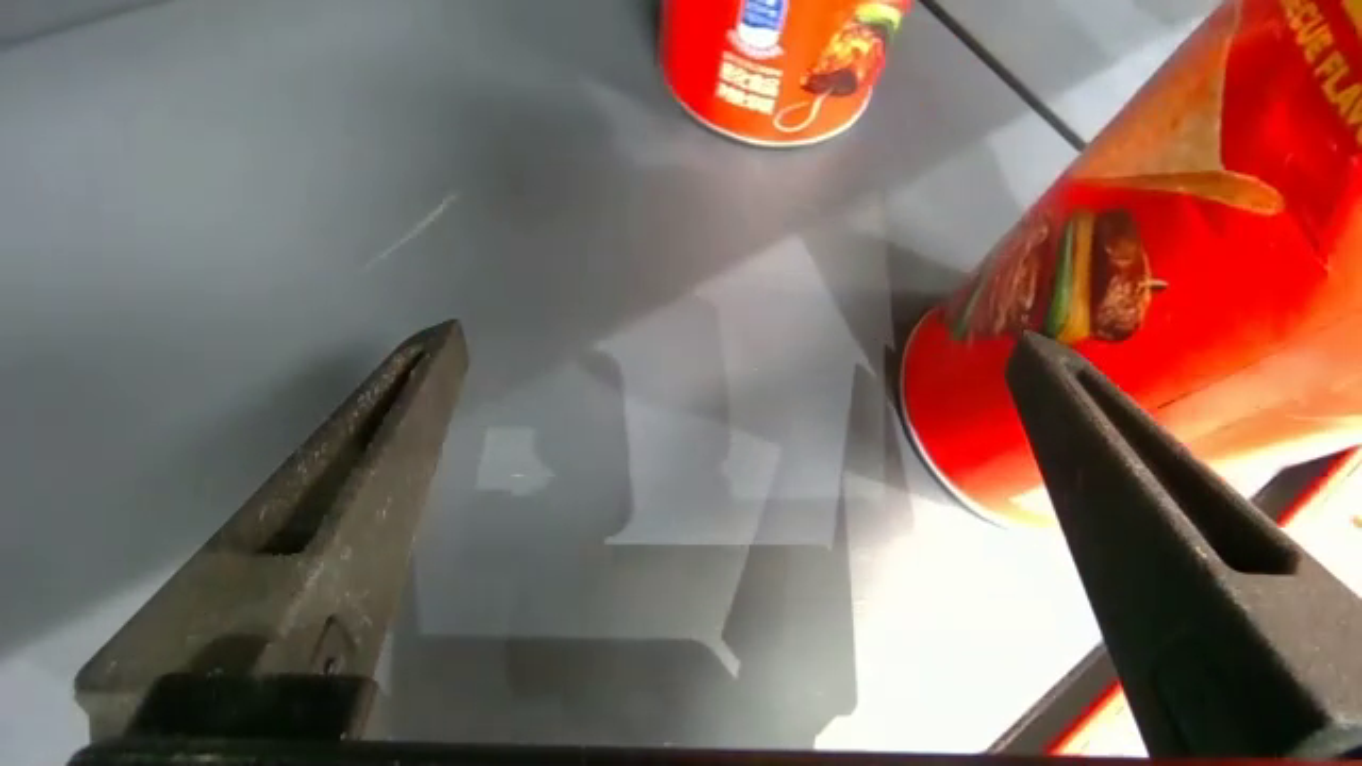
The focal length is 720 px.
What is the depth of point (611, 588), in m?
0.16
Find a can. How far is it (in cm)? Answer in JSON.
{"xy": [773, 62], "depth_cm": 18.8}
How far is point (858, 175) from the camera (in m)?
0.21
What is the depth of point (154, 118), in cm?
19.6
